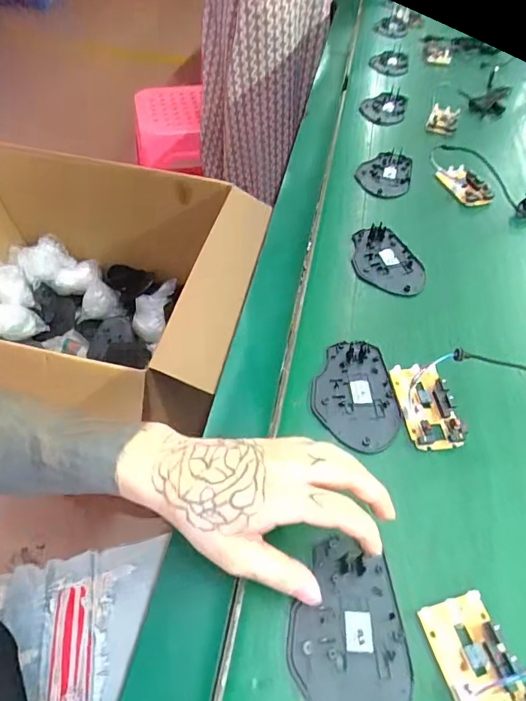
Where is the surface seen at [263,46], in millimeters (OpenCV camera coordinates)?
(1, -739, 1076)

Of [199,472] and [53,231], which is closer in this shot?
[199,472]

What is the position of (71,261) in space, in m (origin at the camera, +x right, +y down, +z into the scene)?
(-0.408, -0.189, 0.942)

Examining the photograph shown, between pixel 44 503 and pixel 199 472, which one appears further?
pixel 44 503

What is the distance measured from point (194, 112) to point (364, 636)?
1413 millimetres

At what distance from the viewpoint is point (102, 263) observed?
96.7 centimetres

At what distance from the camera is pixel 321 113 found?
2.361 ft

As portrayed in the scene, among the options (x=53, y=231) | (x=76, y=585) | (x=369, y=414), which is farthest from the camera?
(x=53, y=231)

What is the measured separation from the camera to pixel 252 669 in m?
0.270

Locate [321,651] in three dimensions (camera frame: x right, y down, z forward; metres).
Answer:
(0.036, 0.187, 0.274)

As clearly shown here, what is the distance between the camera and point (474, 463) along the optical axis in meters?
0.361

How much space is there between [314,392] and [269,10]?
3.455 feet

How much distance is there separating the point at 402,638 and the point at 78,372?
426 millimetres

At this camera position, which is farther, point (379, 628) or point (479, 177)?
point (479, 177)

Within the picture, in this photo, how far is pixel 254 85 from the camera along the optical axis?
43.94 inches

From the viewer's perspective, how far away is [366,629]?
28.2 cm

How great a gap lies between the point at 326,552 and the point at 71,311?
2.790 ft

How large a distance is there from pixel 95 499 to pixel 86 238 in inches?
23.74

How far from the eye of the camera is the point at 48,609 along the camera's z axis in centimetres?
40.3

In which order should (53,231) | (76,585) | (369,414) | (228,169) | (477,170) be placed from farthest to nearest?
(228,169), (53,231), (477,170), (76,585), (369,414)

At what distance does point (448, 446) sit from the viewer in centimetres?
36.6

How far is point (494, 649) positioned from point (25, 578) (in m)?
0.414

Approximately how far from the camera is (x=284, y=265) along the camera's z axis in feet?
1.623
